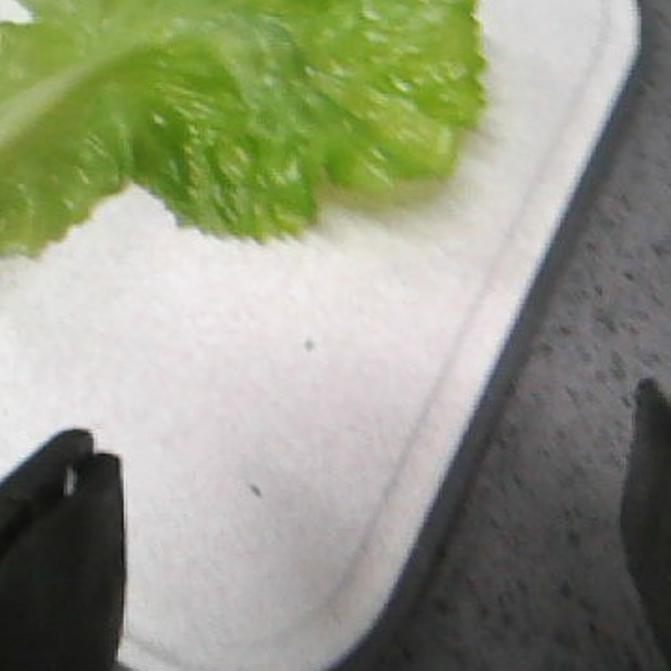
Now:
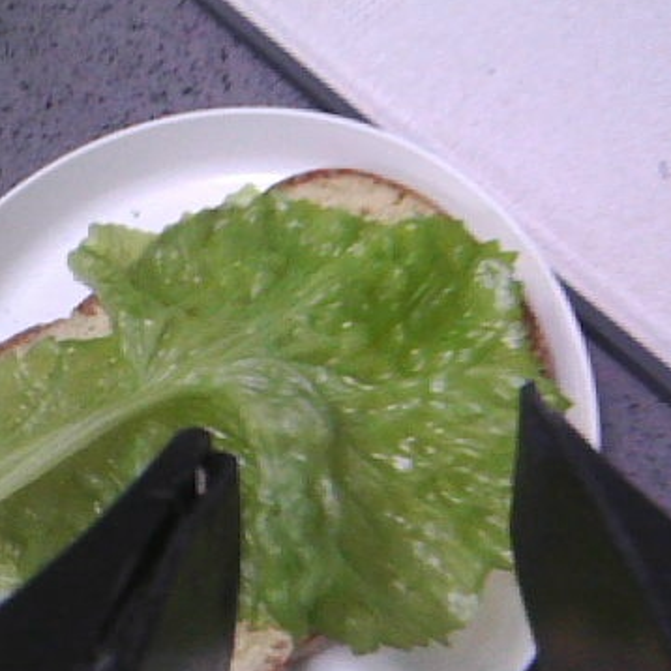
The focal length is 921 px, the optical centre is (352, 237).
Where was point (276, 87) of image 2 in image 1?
out of view
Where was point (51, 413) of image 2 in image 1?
moved
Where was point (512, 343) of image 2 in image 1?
moved
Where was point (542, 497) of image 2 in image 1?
on the gripper
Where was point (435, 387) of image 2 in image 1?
moved
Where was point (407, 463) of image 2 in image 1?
moved
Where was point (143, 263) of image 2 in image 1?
moved
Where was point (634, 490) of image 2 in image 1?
on the gripper
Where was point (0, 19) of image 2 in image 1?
out of view
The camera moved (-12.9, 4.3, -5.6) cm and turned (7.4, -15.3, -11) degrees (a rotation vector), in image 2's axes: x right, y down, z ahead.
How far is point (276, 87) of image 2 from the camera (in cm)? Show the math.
In image 1: out of view, so can't triangulate
Estimated depth ≈ 31.0 cm
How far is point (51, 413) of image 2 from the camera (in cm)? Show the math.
In image 1: it moved, so can't triangulate
Estimated depth ≈ 21.1 cm
